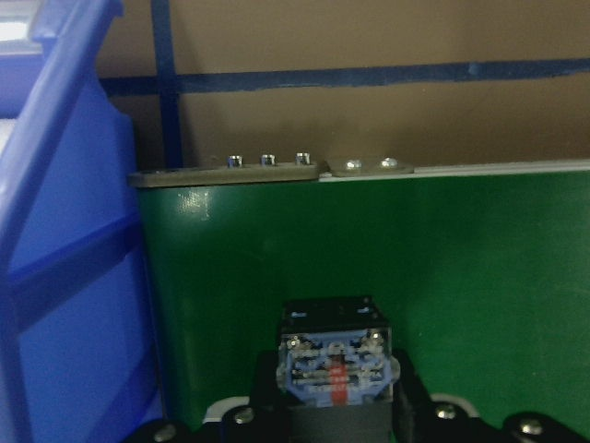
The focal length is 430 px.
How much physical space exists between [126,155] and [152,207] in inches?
2.44

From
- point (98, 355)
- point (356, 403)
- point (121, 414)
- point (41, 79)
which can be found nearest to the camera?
point (356, 403)

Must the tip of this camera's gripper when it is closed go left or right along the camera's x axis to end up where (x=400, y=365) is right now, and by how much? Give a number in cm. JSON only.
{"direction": "right", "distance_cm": 2.0}

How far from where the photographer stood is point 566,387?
0.621 feet

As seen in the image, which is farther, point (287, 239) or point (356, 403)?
point (287, 239)

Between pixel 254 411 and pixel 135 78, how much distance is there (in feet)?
0.635

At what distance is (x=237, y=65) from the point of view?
232 millimetres

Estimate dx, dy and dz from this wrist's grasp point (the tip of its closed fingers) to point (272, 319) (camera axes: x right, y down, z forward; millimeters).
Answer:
(-23, -15, 27)

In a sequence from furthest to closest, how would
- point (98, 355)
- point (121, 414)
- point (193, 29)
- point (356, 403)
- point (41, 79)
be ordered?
point (193, 29)
point (121, 414)
point (98, 355)
point (41, 79)
point (356, 403)

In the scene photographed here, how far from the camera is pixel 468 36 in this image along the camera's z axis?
225 mm

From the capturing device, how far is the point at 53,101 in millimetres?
148

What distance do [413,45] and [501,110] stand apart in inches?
2.34

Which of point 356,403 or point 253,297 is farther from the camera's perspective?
point 253,297

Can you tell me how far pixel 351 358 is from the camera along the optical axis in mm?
130

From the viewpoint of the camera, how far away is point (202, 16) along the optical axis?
0.227 metres

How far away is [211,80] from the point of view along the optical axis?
23.4 centimetres

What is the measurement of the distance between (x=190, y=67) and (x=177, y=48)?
0.47 inches

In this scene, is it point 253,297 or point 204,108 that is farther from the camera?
point 204,108

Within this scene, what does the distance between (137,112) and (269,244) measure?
0.120 meters

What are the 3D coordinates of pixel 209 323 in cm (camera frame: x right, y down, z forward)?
(-3.9, 4.4, 18.9)

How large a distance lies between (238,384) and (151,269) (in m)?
0.065

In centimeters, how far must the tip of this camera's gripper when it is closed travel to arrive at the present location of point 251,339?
4.4

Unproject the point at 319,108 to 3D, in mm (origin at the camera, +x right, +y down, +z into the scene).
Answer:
(12, -63, 236)

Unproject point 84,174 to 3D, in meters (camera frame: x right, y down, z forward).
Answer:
(-0.087, -0.020, 0.175)

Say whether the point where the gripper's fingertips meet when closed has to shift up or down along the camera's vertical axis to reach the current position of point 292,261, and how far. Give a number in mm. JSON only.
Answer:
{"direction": "up", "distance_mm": 41}

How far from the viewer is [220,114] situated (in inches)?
9.36

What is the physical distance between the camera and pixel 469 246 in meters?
0.178
